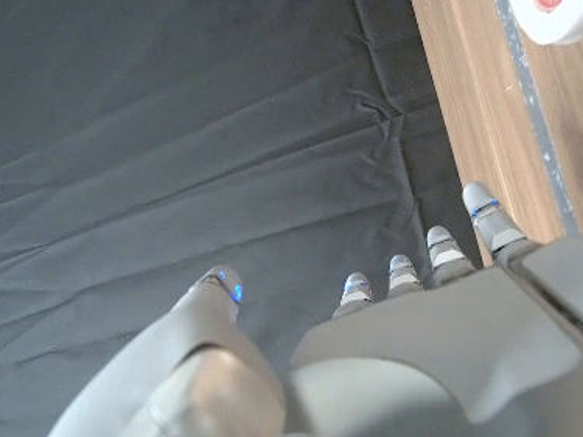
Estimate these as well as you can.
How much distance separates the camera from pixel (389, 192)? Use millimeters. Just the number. 477
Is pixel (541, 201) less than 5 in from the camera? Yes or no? No.
